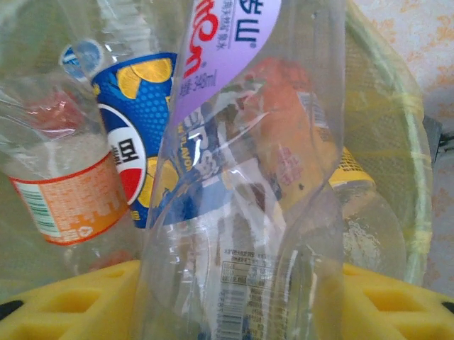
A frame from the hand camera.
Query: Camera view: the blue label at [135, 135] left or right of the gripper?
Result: left
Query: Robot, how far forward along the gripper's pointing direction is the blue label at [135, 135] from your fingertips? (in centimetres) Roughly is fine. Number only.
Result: 5
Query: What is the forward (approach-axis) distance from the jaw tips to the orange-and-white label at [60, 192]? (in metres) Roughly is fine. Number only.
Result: 0.05
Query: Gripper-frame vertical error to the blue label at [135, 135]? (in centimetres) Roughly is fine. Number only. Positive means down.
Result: -3
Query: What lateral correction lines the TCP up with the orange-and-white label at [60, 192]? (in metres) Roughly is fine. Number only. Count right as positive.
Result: -0.08
